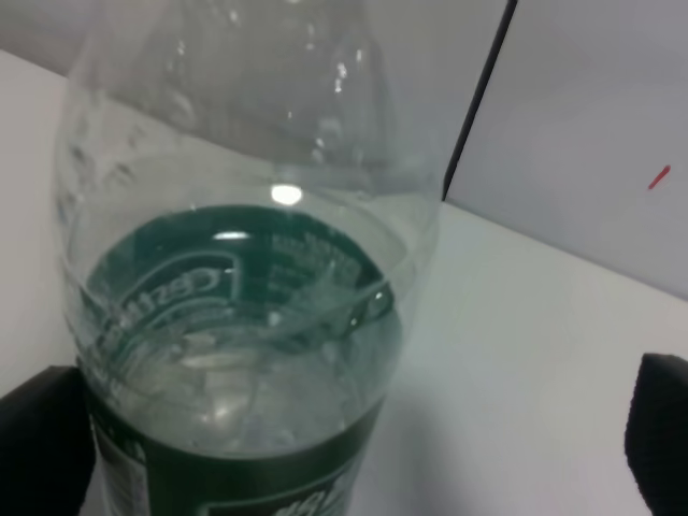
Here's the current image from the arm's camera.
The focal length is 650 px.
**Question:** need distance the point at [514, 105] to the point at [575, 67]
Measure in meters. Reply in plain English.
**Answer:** The actual distance between the point at [514, 105] and the point at [575, 67] is close to 0.031 meters.

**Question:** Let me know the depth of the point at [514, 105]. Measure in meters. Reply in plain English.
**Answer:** Looking through the camera, the point at [514, 105] is about 0.300 meters away.

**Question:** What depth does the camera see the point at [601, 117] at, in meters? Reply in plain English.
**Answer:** The point at [601, 117] is at a depth of 0.290 meters.

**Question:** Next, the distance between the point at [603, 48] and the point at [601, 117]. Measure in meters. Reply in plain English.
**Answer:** The distance of the point at [603, 48] from the point at [601, 117] is about 0.031 meters.

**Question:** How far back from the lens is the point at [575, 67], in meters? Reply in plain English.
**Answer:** Seen from the camera, the point at [575, 67] lies at a depth of 0.280 meters.

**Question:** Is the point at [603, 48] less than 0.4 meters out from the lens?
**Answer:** Yes

